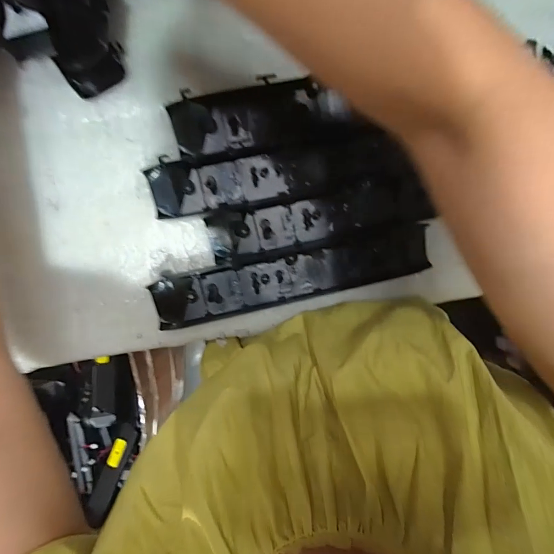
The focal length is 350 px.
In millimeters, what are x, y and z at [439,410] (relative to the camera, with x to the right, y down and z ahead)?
(76, 62, 159)

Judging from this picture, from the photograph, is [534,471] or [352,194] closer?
[534,471]

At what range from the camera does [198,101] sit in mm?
324

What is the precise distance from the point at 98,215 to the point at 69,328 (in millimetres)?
114

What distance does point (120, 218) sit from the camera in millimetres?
350

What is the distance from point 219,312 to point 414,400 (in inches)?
8.93

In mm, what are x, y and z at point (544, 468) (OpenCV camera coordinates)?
(100, 71, 125)

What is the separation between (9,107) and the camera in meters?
0.332

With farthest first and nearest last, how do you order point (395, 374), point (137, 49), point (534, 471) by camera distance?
point (137, 49), point (395, 374), point (534, 471)

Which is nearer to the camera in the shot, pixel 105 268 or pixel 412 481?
pixel 412 481

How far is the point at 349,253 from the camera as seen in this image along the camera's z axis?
361 mm

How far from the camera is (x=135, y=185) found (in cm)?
34.6

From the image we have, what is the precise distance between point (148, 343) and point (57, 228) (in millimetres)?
140

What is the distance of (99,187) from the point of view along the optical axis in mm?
348

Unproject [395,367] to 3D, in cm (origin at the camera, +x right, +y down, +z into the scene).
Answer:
(6.4, 4.9, 18.4)

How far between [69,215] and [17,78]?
0.126m

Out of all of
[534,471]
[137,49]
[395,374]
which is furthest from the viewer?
[137,49]

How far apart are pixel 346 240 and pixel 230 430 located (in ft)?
0.740

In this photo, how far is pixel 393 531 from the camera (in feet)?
0.432

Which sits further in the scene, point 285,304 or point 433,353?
point 285,304

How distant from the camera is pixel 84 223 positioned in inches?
13.73

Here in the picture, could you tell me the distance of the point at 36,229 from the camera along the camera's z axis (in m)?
0.347

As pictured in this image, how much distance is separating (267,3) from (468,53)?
104mm
